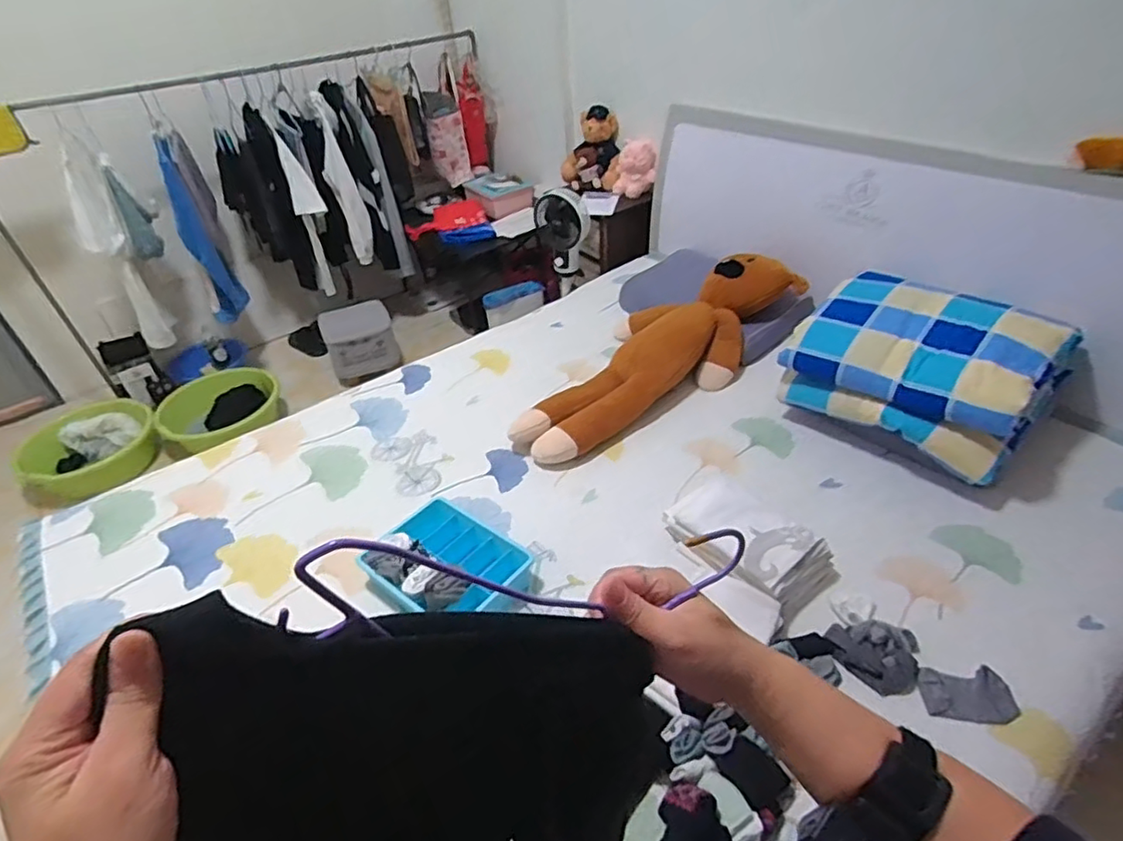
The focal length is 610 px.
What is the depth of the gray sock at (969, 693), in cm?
104.6
